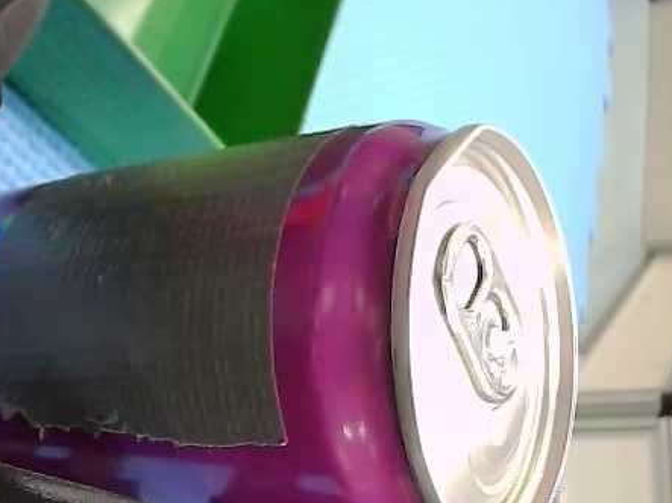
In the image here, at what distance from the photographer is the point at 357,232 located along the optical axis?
0.113 m

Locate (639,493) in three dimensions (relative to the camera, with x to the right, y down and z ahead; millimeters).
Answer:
(404, 324, 1402)

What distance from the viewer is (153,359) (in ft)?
0.397

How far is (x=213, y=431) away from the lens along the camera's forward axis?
0.387 feet

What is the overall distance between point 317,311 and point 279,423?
0.013 metres

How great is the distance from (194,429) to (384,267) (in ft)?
0.091

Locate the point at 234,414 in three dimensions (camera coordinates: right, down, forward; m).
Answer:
(-0.011, 0.017, 0.116)

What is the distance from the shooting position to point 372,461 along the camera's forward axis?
11.2 centimetres

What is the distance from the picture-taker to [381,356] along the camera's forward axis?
11.0cm

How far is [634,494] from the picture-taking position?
140.5 centimetres

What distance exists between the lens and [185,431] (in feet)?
0.393

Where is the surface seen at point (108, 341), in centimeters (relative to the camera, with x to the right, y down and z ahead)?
(-2.6, 1.0, 12.5)

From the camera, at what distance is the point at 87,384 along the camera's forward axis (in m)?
0.126

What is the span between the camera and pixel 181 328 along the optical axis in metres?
0.119
